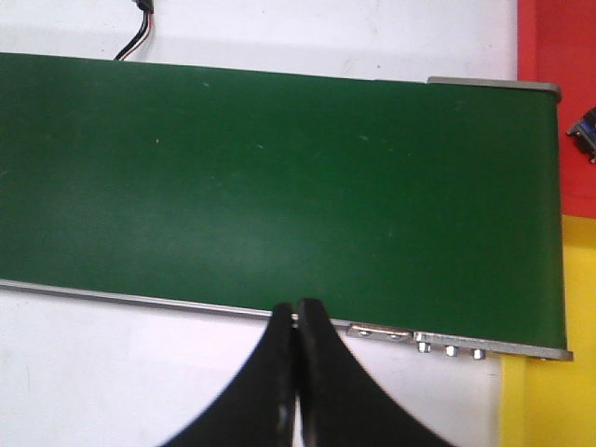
How far across, left or right, is the red tray near 555,28 from the jaws (centimeters)? Return JSON. Count left as positive.
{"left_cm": -20.4}

How far away along the pointing direction is the red tray near 555,28 from the gripper fingertips (centimeters)? Return JSON.
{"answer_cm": 30.3}

In this wrist-cam shot, should you move up or down to point straight at the red tray near 555,28? Return JSON.
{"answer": "up"}

